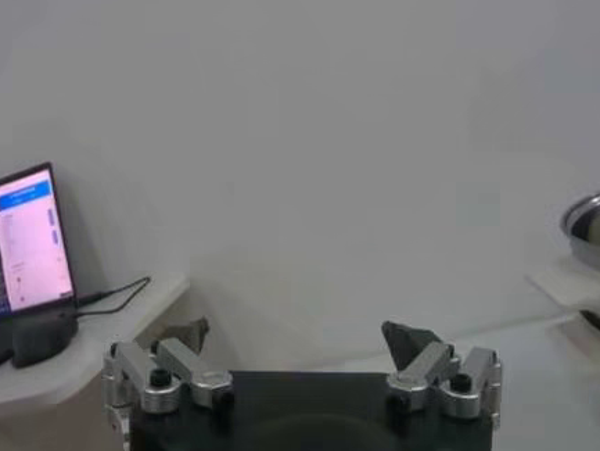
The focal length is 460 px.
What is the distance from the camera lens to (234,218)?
0.73 m

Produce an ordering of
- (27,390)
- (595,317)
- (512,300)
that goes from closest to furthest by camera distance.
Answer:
(595,317) → (27,390) → (512,300)

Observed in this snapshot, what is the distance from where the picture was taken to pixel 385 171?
68.2 cm

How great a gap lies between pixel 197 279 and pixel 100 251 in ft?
0.60

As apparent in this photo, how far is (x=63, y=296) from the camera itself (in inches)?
29.04

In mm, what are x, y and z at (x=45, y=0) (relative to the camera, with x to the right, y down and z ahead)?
(-414, -364, 709)

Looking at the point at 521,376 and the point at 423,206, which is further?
the point at 423,206

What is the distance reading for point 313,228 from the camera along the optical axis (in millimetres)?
718

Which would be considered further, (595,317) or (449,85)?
(449,85)

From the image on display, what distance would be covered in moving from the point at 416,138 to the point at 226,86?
29.6 cm

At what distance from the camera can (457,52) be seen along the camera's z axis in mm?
633

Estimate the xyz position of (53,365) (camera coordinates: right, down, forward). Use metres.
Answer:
(-0.283, 0.160, 0.511)

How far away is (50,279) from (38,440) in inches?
14.29

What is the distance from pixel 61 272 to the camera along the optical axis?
740 mm

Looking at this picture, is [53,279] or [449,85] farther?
[53,279]

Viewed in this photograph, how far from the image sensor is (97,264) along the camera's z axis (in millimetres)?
793

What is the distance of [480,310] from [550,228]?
0.511 ft

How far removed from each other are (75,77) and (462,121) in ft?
2.01

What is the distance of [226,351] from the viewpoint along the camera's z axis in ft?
2.58

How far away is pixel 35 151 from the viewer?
76.7 cm

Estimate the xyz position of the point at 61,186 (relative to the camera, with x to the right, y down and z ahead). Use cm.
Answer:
(-41.6, -6.8, 77.4)

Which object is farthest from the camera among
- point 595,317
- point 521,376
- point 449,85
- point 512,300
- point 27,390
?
point 512,300

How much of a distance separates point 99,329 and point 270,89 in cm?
41.9
